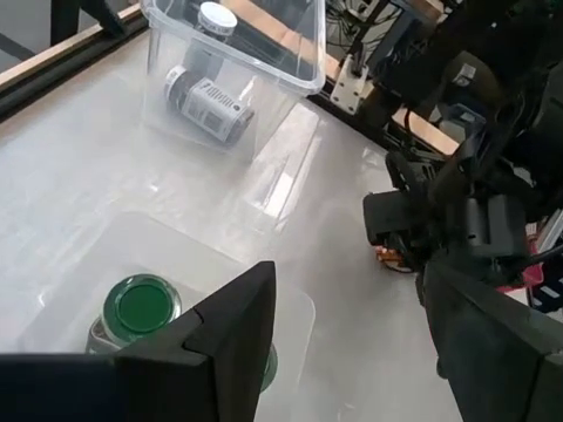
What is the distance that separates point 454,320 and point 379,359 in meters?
0.37

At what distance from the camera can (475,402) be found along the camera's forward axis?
0.244 feet

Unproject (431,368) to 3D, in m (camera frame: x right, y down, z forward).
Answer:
(0.180, 0.190, 0.438)

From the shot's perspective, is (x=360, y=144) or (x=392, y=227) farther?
(x=360, y=144)

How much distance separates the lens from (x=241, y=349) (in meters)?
0.07

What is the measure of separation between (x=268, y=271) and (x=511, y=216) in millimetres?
255

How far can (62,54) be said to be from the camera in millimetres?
456

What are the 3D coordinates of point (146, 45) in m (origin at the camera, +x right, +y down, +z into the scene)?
(-0.187, -0.231, 0.549)

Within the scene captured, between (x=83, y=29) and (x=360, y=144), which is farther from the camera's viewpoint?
(x=360, y=144)

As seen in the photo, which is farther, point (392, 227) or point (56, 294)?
point (392, 227)

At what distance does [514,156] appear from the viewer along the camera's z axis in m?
0.29

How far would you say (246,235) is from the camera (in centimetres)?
44.0

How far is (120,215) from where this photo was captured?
390 millimetres

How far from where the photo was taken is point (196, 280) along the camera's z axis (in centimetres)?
38.3

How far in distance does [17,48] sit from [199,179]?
5.091 feet

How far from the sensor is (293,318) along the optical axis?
1.322ft

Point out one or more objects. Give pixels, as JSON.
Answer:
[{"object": "small clear tub", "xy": [222, 278]}]

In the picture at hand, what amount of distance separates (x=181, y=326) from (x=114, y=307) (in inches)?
7.48
